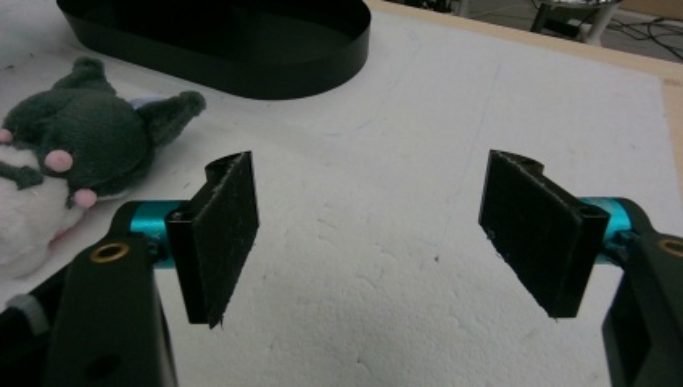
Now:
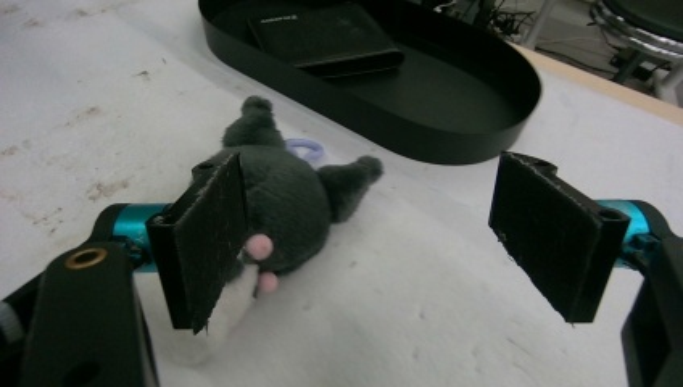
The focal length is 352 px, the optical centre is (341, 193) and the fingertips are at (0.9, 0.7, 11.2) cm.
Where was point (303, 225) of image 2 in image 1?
[105, 141]
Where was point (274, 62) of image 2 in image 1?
[129, 36]
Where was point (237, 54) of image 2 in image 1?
[100, 38]
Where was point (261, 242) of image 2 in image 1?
[58, 156]
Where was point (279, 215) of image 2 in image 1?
[76, 133]
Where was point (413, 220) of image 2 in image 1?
[249, 144]
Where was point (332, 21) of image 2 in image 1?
out of view
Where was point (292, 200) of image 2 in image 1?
[91, 122]
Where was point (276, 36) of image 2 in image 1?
[139, 19]
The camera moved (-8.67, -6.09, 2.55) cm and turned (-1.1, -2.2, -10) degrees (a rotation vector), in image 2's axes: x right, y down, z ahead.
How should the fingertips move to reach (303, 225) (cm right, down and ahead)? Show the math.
In image 1: (105, 141)
Lens distortion: small
With the camera's turn undone = (105, 141) rotated by (1.1, 2.2, 10) degrees = (136, 97)
Shift in x = 136 - 303 = -167 px
Pixels from centre = 136 - 341 = -205 px
Depth = (focal length * move right - pixels from centre * move ahead) / shift = (352 * (-8.67) - (-205) * 2.55) / (-167) = (-3051.84 - (-522.75)) / (-167) = -2529.09 / (-167) = 15.1 cm
Right of the camera = (x - centre x) * depth / focal length = (303 - 341) * 15.1 / 352 = -1.6 cm
Down from the camera = (y - centre y) * depth / focal length = (225 - 193) * 15.1 / 352 = 1.4 cm
Offset = (right, down, depth) - fingertips = (-1.6, 1.4, 15.1) - (0.9, 0.7, 11.2) = (-2.5, 0.7, 3.9) cm
Would closing now pinch that exact spot? no
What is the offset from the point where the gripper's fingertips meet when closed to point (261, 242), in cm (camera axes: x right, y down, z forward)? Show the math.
In image 1: (58, 156)
Lens distortion: small
With the camera's turn undone = (58, 156) rotated by (1.1, 2.2, 10) degrees = (90, 104)
Shift in x = 90 - 261 = -171 px
Pixels from centre = 90 - 341 = -251 px
Depth = (focal length * move right - pixels from centre * move ahead) / shift = (352 * (-8.67) - (-251) * 2.55) / (-171) = (-3051.84 - (-640.05)) / (-171) = -2411.79 / (-171) = 14.1 cm
Right of the camera = (x - centre x) * depth / focal length = (261 - 341) * 14.1 / 352 = -3.2 cm
Down from the camera = (y - centre y) * depth / focal length = (242 - 193) * 14.1 / 352 = 2.0 cm
Offset = (right, down, depth) - fingertips = (-3.2, 2.0, 14.1) - (0.9, 0.7, 11.2) = (-4.1, 1.3, 2.9) cm
Would closing now pinch that exact spot? no
